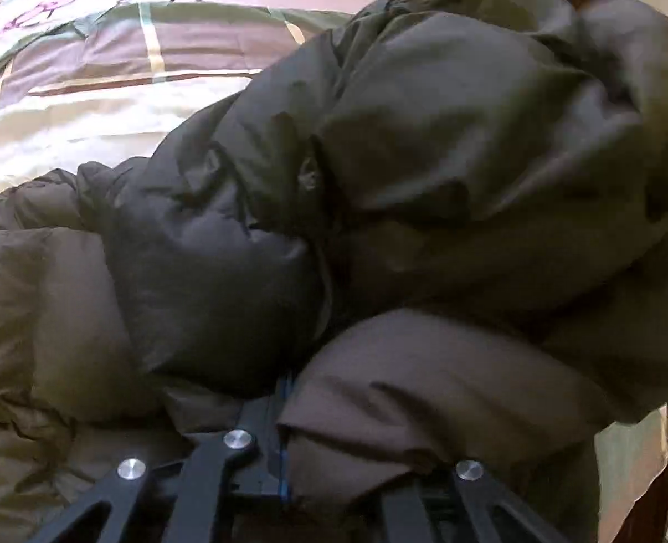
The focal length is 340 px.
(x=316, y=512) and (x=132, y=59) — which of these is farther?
(x=132, y=59)

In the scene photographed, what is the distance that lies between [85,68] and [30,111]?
0.080 meters

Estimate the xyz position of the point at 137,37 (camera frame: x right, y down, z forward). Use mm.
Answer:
(-222, -290, 292)

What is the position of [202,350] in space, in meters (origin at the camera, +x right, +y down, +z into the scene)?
(-0.040, 0.024, 0.099)

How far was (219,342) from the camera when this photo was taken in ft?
0.327

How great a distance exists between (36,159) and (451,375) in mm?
310

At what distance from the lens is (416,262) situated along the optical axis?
9.1 centimetres

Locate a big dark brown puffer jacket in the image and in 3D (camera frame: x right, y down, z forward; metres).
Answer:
[409,185], at (0.020, -0.023, 0.088)

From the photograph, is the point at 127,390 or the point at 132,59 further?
the point at 132,59

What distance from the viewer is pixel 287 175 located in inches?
4.19

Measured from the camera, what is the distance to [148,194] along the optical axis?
0.108 metres

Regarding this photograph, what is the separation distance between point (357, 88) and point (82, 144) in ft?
0.799

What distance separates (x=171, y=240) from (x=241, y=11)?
0.479 metres

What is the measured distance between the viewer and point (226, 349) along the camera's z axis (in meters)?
0.100

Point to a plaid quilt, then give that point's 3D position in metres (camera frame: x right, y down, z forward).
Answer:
(36, 103), at (-0.277, -0.176, 0.209)

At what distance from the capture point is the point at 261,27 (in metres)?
0.374

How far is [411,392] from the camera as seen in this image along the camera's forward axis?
0.229ft

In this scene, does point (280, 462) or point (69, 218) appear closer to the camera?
point (280, 462)

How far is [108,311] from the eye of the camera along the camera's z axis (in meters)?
0.137
